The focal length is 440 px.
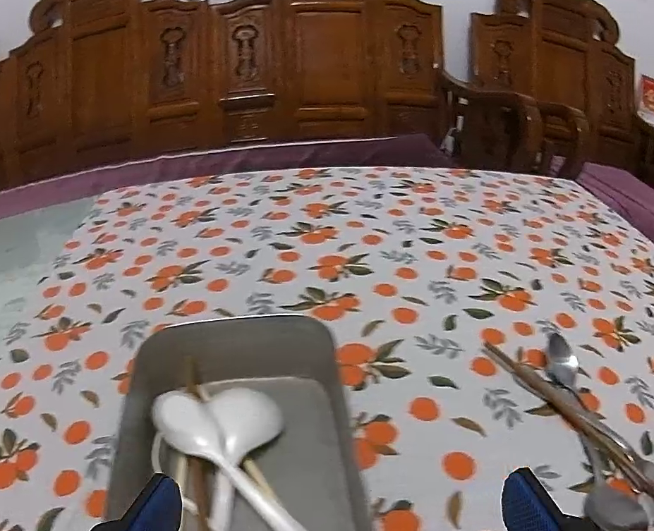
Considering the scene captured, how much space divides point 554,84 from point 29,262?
156.3 centimetres

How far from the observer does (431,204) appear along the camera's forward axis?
57.5cm

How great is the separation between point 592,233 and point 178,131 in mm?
1134

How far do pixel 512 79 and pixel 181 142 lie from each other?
42.46 inches

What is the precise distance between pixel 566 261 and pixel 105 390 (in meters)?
0.495

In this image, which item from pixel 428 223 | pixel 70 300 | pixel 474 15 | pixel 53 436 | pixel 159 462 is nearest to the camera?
pixel 159 462

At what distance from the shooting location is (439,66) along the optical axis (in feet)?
4.122

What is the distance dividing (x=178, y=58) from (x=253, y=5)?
0.907 feet

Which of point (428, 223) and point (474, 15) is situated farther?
point (474, 15)

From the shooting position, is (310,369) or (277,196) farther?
(277,196)

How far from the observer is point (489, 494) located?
217 millimetres

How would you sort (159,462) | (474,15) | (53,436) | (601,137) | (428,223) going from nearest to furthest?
(159,462), (53,436), (428,223), (474,15), (601,137)

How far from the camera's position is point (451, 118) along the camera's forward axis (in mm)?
1265

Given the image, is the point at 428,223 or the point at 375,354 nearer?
the point at 375,354

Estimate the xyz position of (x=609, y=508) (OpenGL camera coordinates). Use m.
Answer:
(0.170, -0.135, -0.187)

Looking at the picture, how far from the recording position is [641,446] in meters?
0.237

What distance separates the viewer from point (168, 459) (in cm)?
22.7

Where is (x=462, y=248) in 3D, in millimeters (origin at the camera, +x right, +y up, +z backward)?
(151, 23, -473)

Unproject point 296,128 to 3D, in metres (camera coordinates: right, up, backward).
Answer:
(-0.092, 0.419, -1.272)

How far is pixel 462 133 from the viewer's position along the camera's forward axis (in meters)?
1.106

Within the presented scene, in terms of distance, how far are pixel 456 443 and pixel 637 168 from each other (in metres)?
1.609

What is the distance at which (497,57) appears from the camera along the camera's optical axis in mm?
1263

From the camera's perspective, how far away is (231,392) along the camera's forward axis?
261 mm
